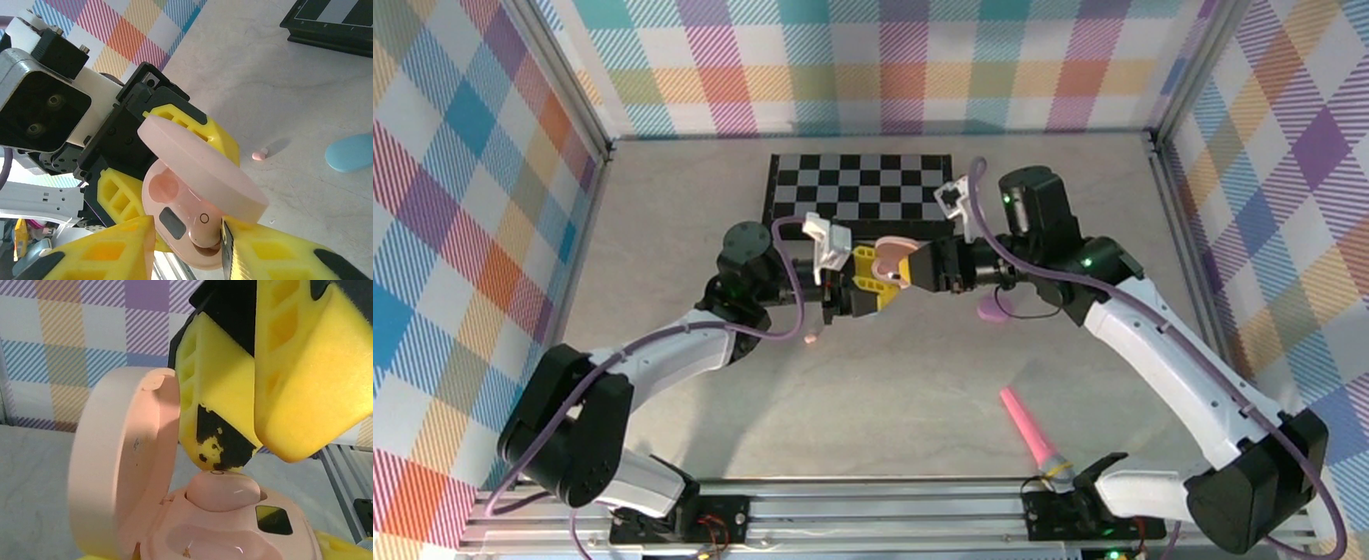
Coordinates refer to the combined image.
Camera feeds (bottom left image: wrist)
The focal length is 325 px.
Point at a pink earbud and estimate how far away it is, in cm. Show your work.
Position in the image: (221, 492)
Edge pixels: (185, 490), (260, 493)
Size in the image = √((260 − 185)² + (493 − 490)²) = 75 px
True size ≈ 2.1 cm
Depth = focal length × true size ÷ size in the image = 325 × 2.1 ÷ 75 = 9.1 cm
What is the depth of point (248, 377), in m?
0.12
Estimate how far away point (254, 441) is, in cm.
11.4
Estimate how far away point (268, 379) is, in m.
0.08
